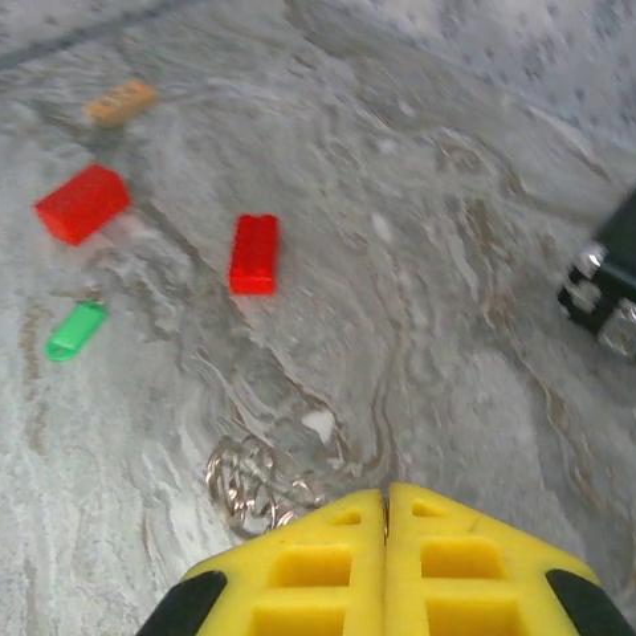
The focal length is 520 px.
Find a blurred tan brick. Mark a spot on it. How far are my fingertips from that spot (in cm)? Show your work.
Where the fingertips would meet: at (385, 514), depth ≈ 9.3 cm
Blurred tan brick: at (121, 102), depth ≈ 48.7 cm
Ahead = object depth − fingertip depth = 48.7 − 9.3 = 39.4 cm
Right of the fingertips ≈ -24.6 cm
Down from the fingertips ≈ -24.1 cm
Total distance = √(ahead² + right² + down²) = √(39.4² + (-24.6)² + (-24.1)²) = 52.3 cm
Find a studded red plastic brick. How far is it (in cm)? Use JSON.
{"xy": [81, 204], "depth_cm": 38.3}
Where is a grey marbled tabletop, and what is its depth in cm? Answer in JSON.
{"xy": [482, 345], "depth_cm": 36.2}
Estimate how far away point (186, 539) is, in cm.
27.6
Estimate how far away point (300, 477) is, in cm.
30.0
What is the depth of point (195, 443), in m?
0.309
